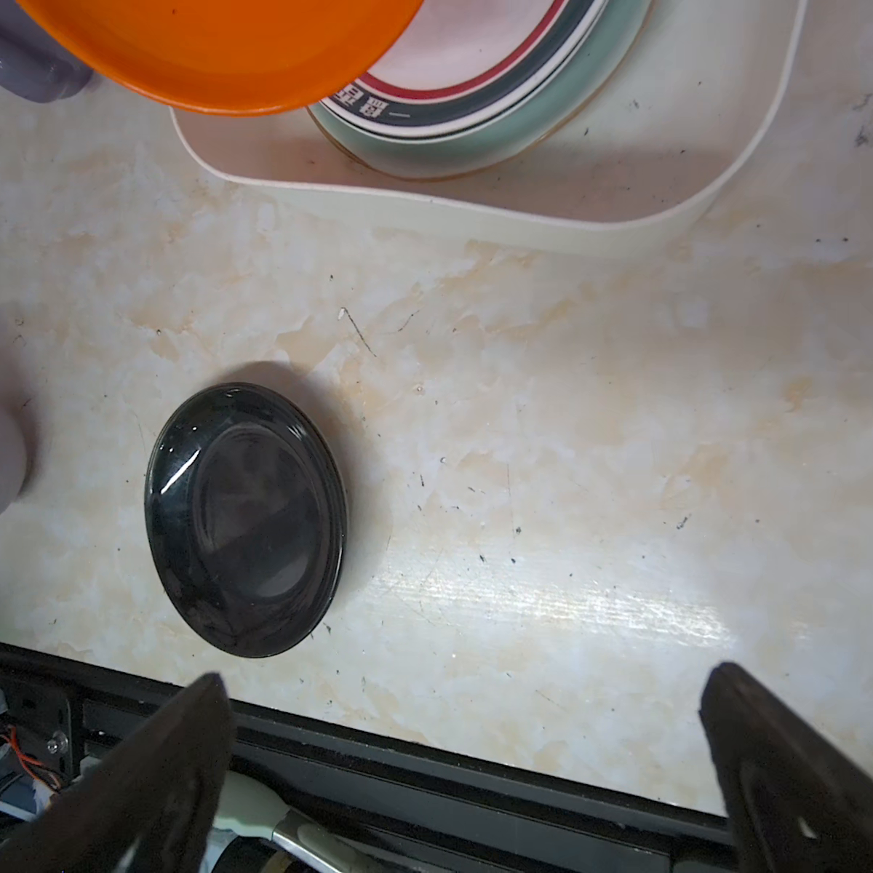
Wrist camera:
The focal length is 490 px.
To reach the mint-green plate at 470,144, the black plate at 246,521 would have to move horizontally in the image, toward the right.
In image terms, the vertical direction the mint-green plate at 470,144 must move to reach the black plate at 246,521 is down.
